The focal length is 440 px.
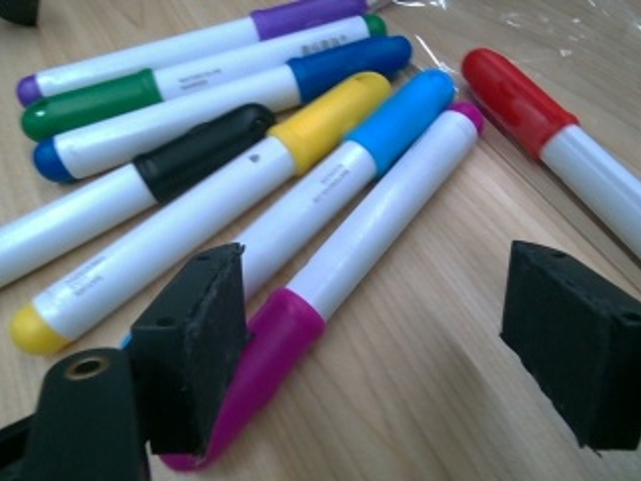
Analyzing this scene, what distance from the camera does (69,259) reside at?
0.135m

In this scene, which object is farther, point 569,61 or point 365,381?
point 569,61

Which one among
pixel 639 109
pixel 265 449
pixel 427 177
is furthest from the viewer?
pixel 639 109

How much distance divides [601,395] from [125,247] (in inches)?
4.51

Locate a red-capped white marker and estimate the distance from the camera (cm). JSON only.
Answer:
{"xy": [605, 189], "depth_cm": 12.5}

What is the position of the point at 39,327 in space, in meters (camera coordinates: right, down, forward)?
(-0.071, 0.022, 0.112)

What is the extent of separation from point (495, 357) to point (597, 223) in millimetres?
57

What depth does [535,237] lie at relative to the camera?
13.2cm

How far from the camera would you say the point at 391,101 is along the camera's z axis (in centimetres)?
14.3

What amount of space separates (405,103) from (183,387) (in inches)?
4.45

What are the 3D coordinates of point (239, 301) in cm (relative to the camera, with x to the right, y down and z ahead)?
(-1.6, 1.2, 8.7)

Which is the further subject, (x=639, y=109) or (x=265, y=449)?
(x=639, y=109)

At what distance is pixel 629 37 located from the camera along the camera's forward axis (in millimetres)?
174

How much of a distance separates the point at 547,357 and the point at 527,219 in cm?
6.9

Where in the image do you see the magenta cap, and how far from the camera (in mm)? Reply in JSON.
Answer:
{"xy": [267, 351], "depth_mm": 106}

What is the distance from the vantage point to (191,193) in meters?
0.129

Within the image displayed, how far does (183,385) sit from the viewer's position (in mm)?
63

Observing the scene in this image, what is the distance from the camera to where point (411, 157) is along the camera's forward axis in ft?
0.435

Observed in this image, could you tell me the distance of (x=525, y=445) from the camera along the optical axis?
104 mm
